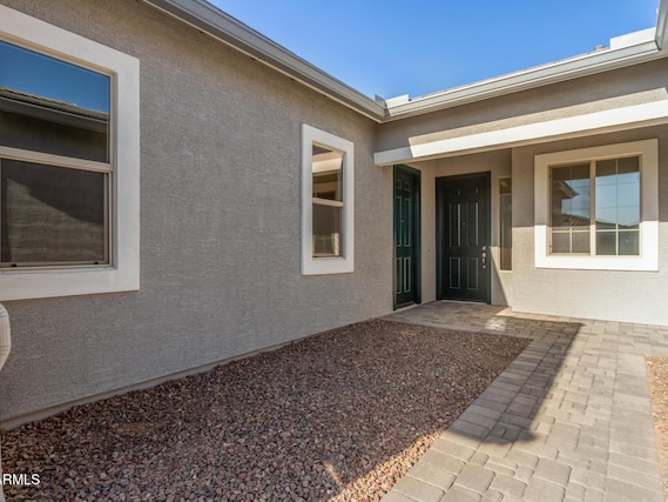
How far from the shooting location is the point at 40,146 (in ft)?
8.95

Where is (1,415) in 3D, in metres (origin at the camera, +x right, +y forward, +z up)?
(-2.28, 2.48, -1.13)

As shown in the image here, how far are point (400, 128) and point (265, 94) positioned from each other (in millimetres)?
2537

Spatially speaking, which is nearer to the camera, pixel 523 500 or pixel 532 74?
pixel 523 500

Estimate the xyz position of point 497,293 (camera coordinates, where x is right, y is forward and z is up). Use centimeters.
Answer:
(343, 764, -89)

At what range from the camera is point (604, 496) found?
6.34 feet

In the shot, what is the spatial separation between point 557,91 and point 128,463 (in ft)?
19.1

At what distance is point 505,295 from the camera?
7.55 meters

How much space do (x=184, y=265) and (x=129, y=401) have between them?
4.11 feet

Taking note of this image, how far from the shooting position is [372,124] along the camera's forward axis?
6257mm

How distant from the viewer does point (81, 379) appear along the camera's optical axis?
9.34 feet

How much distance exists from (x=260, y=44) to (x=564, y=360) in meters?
4.86

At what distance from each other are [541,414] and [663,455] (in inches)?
28.2

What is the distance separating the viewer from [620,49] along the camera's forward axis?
4.04m

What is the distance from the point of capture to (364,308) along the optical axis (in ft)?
20.1

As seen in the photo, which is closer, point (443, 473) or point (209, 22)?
point (443, 473)

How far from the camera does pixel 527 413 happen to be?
2.87 m

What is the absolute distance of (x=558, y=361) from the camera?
410 cm

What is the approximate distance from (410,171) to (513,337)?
3.80m

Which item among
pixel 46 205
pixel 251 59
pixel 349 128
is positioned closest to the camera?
pixel 46 205

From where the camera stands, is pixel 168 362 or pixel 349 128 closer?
pixel 168 362

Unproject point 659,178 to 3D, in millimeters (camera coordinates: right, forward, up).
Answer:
(4966, 5564, 1113)

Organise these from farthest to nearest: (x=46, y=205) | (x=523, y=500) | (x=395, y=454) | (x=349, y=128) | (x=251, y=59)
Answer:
(x=349, y=128)
(x=251, y=59)
(x=46, y=205)
(x=395, y=454)
(x=523, y=500)
